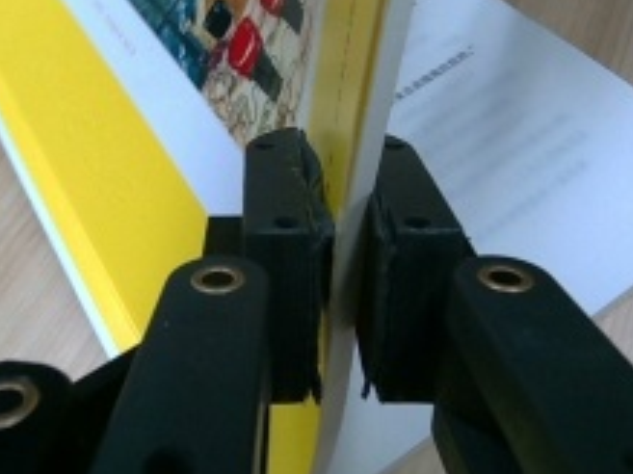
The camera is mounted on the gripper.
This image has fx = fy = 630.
Weighing pixel (x=585, y=96) against pixel (x=151, y=351) for camera distance, the nearer is pixel (x=151, y=351).
From where the picture was taken, pixel (x=391, y=342) is about 3.3 inches away.
The estimated distance from pixel (x=151, y=351) to pixel (x=391, y=342) is 1.3 inches.
The picture puts pixel (x=397, y=310) at a depth of 3.2 inches.
The distance separating pixel (x=585, y=96) and pixel (x=397, y=310) is roughly 4.9 inches.
The 3D distance between pixel (x=151, y=180) and pixel (x=91, y=128) comes to 1.2 inches.
The distance from the camera to pixel (x=599, y=21) is 7.5 inches.
